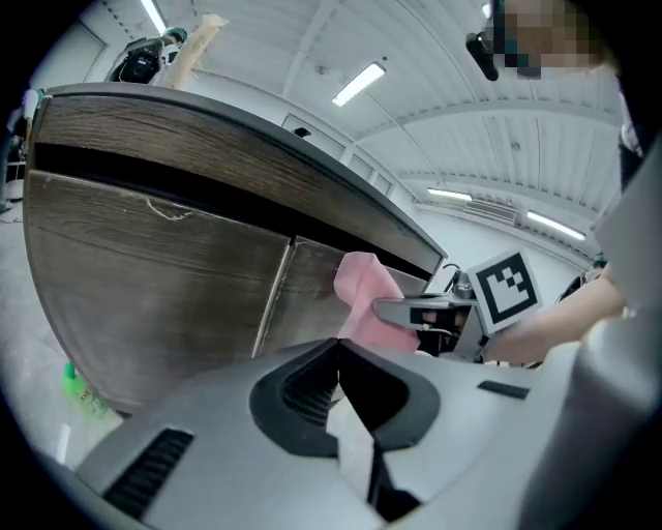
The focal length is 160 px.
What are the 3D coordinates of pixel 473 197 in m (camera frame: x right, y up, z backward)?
(3.316, 1.591, -2.815)

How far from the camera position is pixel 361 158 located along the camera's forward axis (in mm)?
3585

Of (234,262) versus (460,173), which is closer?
(234,262)

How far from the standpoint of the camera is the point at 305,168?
5.37 inches

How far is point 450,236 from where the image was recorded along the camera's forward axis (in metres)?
3.84

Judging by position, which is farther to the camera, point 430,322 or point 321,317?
point 321,317

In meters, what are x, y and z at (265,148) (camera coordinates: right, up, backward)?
(-0.060, 0.101, -0.113)

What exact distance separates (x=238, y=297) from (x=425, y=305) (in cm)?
21.2

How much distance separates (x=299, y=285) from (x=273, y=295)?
3.5cm

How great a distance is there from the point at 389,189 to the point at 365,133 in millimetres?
1817

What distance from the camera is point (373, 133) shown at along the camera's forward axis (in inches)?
103.94

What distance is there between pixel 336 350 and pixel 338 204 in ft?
0.47

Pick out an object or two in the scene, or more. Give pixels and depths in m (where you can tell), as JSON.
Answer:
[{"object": "cabinet doors", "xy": [167, 278]}, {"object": "pink cloth", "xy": [365, 305], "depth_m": 0.223}]

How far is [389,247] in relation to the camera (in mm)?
242

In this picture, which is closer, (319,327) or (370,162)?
(319,327)

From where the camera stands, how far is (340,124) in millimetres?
2837

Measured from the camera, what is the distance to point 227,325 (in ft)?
0.56

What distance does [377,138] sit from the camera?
2852 mm
